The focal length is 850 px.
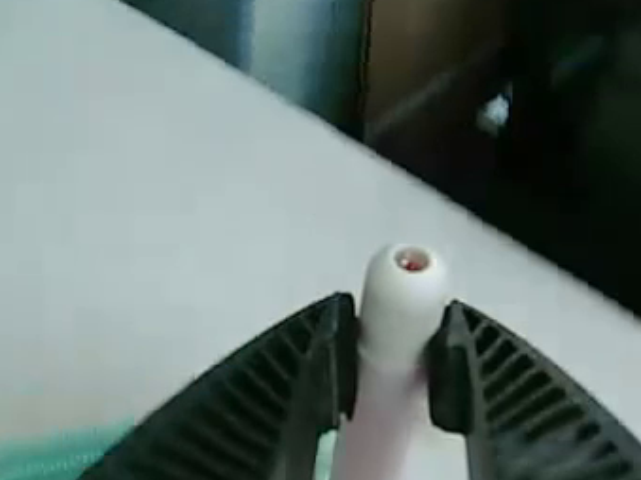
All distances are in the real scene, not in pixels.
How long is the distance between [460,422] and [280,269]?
411 mm

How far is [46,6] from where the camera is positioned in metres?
0.68

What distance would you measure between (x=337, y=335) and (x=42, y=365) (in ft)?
1.22

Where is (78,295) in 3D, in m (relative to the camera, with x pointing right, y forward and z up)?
(-0.133, 0.499, -0.030)

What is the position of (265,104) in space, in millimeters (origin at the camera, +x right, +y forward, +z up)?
(-40, 632, 100)

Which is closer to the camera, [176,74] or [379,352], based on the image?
[379,352]

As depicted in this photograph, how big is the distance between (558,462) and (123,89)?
1.874 feet

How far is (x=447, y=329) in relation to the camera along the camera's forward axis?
0.13 metres

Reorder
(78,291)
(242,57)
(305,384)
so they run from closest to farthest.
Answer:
(305,384)
(78,291)
(242,57)

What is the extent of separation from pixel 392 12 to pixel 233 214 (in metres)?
0.86

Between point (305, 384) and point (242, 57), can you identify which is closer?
point (305, 384)

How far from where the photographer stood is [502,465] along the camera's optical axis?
3.82 inches

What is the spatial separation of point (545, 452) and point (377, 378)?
45 mm

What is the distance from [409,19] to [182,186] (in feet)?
2.94

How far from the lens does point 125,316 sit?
1.617 ft

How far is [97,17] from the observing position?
2.239ft

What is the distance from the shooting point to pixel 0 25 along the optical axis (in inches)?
25.95

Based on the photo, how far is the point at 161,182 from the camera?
0.57 meters

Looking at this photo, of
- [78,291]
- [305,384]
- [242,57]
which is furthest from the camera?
[242,57]

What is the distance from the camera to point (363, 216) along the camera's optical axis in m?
0.56

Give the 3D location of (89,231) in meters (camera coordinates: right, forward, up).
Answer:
(-0.136, 0.532, 0.006)

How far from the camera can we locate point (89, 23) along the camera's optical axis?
0.68 metres
